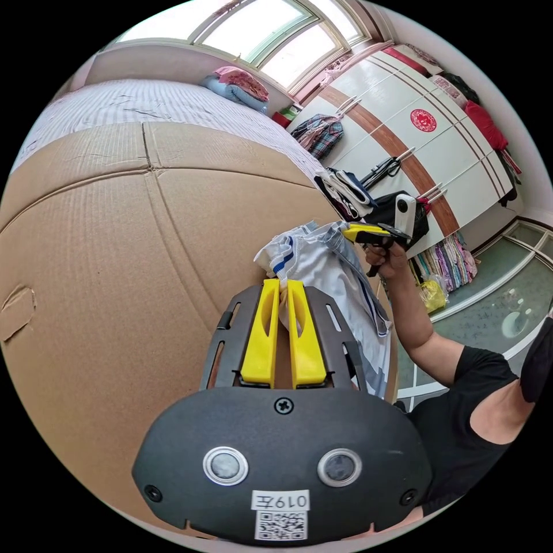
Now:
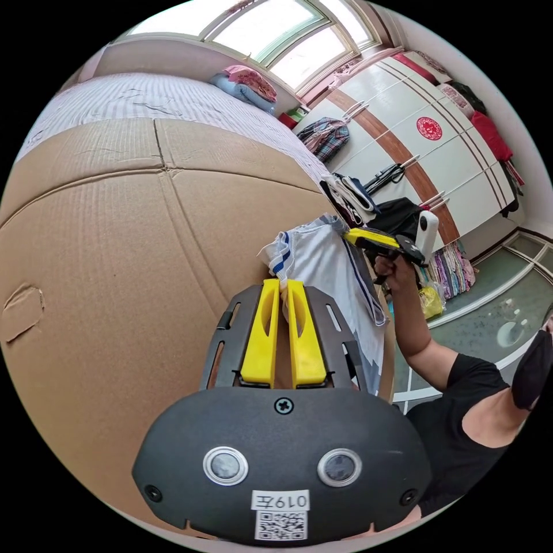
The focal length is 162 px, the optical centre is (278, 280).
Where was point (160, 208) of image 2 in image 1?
[144, 207]
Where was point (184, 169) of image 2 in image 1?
[169, 168]
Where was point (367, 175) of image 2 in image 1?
[363, 170]
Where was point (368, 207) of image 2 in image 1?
[364, 200]
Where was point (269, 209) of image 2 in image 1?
[258, 204]
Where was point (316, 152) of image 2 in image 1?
[311, 149]
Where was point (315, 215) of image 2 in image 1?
[310, 212]
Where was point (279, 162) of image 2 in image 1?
[270, 158]
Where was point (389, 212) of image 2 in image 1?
[386, 206]
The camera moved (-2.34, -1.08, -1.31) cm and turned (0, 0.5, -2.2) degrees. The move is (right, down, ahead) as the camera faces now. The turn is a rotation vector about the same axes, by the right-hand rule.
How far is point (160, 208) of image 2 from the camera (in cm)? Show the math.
Match in image 1: (144, 207)
Lens distortion: too large to triangulate
Depth by eye ≈ 19.6 cm
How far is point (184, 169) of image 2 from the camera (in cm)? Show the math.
Match in image 1: (169, 168)
Lens distortion: too large to triangulate
Depth by eye ≈ 25.4 cm
